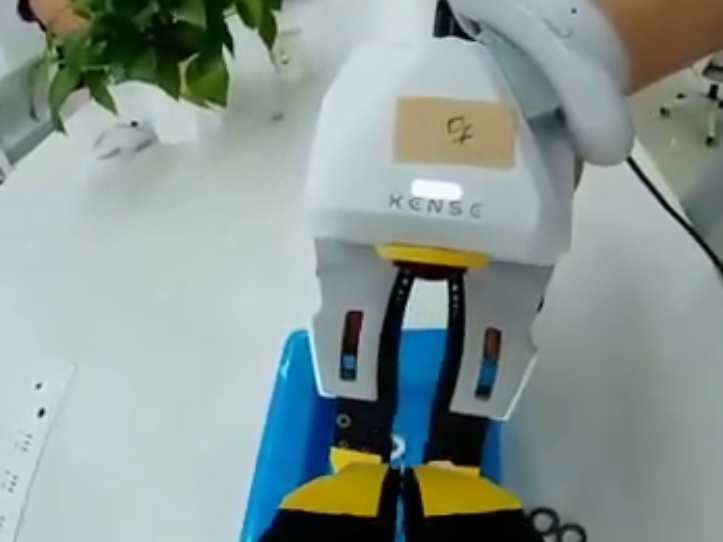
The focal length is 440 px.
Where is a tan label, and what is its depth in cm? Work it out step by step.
Position in the image: (437, 131)
Endpoints: (395, 128), (513, 136)
Size in the image = √((513 - 395)² + (136 - 128)²) = 118 px
Real size ≈ 2.5 cm
Depth = focal length × real size / size in the image = 440 × 2.5 / 118 = 9.3 cm
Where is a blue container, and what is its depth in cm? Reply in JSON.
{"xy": [298, 430], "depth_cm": 24.2}
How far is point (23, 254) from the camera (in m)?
0.451
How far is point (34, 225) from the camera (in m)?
0.502
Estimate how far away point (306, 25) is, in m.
1.003
